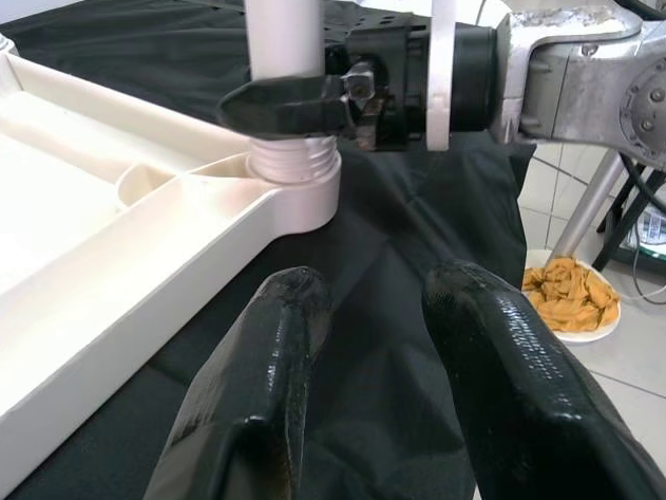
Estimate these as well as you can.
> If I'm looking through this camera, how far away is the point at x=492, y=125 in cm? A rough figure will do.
Around 20 cm
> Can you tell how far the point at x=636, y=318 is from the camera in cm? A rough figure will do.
Around 104 cm
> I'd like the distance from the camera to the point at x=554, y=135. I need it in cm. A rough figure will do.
Around 19 cm
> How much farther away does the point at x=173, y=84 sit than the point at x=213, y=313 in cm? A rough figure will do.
Around 20 cm
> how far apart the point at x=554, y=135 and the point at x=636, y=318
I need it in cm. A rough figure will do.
Around 110 cm
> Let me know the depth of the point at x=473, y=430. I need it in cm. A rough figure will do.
Around 7 cm
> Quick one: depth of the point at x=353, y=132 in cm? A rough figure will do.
Around 21 cm
